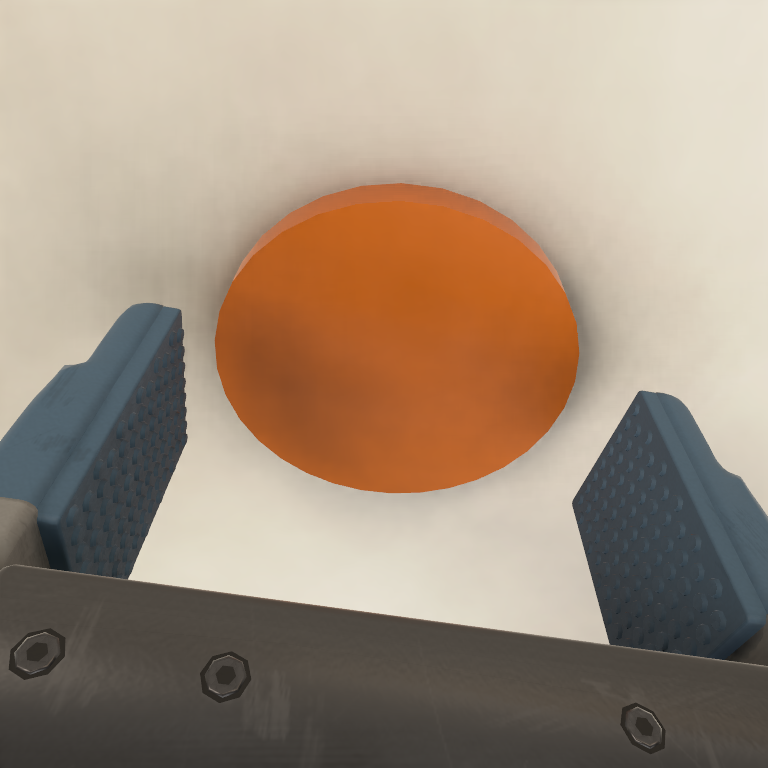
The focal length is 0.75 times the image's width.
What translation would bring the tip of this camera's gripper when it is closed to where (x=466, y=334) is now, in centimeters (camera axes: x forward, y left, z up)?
(0.8, -1.6, 1.9)

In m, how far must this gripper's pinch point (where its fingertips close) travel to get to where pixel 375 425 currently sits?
0.028

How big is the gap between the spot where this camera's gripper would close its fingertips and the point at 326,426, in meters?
0.035

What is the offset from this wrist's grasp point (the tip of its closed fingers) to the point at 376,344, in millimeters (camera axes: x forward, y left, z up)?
(11, 5, 17)

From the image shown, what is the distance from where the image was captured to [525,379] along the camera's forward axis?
147 millimetres

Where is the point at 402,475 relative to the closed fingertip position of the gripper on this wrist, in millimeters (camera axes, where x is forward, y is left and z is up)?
(40, -2, -19)

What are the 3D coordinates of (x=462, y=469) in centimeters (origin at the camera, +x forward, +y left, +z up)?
(16.8, -2.2, -2.4)

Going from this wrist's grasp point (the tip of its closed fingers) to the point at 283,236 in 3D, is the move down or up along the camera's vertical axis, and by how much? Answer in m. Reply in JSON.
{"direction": "up", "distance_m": 0.039}

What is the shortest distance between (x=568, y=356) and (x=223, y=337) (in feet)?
0.274

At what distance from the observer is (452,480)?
17.1cm

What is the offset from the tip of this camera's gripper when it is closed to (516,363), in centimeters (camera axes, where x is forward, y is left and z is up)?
(1.2, -2.9, 1.2)

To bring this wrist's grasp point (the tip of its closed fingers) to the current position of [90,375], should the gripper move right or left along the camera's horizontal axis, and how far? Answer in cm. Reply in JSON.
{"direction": "left", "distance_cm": 5.1}

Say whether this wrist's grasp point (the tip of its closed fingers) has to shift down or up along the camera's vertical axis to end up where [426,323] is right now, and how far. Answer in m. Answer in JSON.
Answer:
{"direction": "up", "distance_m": 0.021}

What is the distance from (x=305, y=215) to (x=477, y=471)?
87 mm

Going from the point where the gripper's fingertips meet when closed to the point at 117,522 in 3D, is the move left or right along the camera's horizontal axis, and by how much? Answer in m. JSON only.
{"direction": "left", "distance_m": 0.048}

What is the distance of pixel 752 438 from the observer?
0.169m

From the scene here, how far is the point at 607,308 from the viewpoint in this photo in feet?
0.474

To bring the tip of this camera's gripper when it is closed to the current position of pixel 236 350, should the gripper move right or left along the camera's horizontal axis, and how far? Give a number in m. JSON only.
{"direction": "left", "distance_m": 0.040}

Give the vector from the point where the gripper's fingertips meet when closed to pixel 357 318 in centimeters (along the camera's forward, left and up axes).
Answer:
(0.6, 1.0, 2.3)

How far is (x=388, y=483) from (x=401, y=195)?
0.281ft
